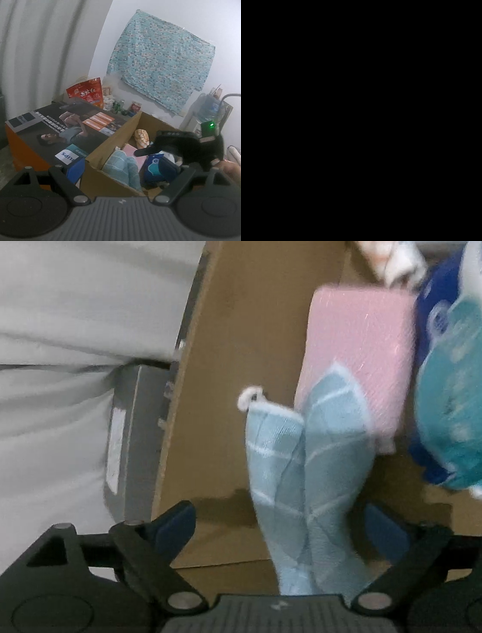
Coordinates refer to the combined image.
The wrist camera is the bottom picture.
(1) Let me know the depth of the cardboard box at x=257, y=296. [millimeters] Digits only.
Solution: 207
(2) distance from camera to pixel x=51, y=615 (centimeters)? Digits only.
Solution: 5.0
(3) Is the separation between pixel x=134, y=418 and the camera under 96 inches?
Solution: yep
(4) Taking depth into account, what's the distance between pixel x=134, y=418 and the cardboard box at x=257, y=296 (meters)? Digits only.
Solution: 0.948
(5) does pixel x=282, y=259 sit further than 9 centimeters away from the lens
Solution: yep
